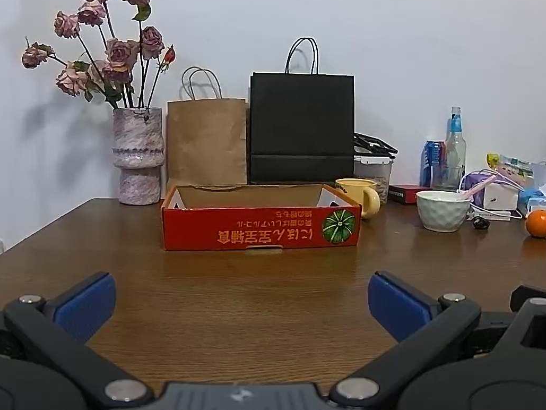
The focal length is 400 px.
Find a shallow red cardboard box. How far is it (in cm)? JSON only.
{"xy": [246, 216], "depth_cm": 62.5}
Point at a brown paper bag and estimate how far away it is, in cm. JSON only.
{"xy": [205, 130], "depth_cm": 99.3}
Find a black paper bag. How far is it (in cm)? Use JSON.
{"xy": [302, 116], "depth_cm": 94.1}
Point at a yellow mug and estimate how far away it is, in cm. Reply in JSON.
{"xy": [370, 202], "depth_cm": 79.6}
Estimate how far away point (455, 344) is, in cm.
7.5
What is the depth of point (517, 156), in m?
1.061
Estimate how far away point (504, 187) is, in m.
0.781
